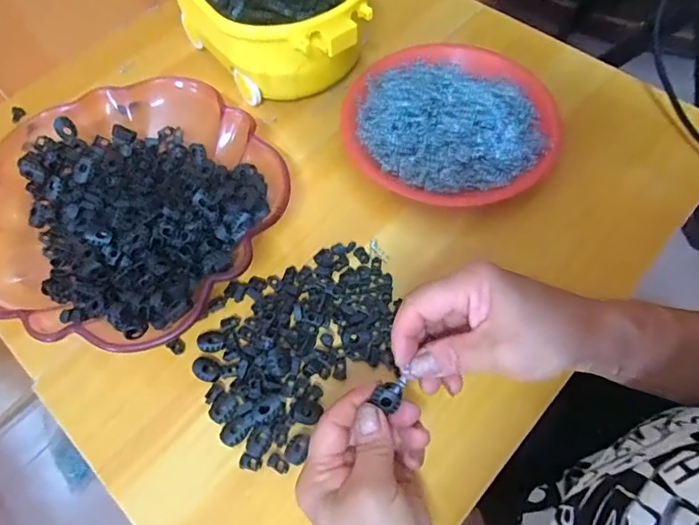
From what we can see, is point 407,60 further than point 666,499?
Yes

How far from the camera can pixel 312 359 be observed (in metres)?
0.382

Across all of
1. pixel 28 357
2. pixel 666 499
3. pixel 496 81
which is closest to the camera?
pixel 666 499

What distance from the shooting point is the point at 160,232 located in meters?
0.398

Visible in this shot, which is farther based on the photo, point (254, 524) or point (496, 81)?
point (496, 81)

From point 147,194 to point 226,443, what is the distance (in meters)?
0.221

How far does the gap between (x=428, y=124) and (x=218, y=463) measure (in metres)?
0.337

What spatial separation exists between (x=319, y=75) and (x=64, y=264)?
286 mm

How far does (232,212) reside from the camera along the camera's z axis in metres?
0.408

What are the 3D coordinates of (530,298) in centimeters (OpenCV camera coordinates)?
(9.8, 2.0, 28.0)

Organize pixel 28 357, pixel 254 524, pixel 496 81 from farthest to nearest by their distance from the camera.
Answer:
pixel 496 81, pixel 28 357, pixel 254 524

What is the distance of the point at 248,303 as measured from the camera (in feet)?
1.350

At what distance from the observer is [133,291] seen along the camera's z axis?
0.379 m

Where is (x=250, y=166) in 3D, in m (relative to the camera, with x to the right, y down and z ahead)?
(-0.085, -0.083, 0.429)

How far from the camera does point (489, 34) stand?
0.554 meters

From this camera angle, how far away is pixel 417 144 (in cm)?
46.3

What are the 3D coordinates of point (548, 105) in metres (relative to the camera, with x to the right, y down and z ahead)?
(0.183, -0.145, 0.471)

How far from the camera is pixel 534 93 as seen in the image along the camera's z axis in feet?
1.561

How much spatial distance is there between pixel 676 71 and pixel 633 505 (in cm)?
108.4

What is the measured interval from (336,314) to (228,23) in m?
0.267

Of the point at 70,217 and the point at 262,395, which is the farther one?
the point at 70,217

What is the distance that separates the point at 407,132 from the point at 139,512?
14.69 inches

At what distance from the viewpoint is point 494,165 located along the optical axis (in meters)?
0.448
